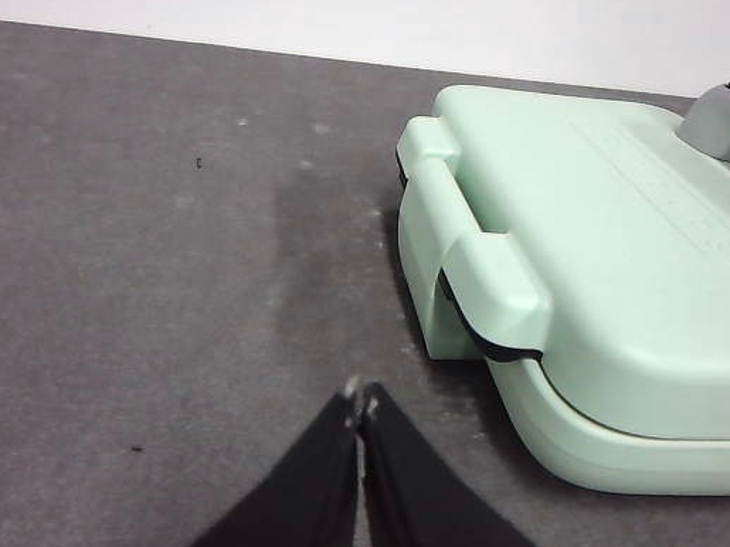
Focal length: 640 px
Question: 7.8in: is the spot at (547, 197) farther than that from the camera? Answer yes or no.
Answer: yes

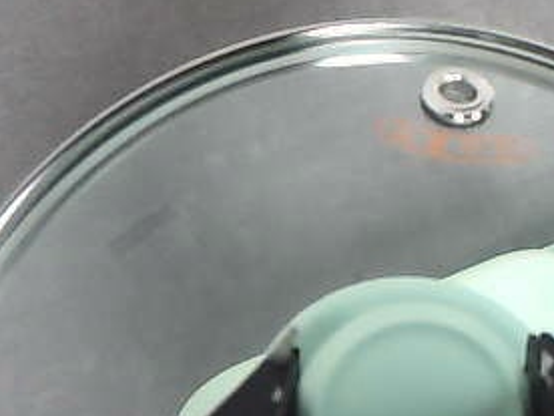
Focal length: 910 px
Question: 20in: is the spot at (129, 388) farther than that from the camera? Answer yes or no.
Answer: no

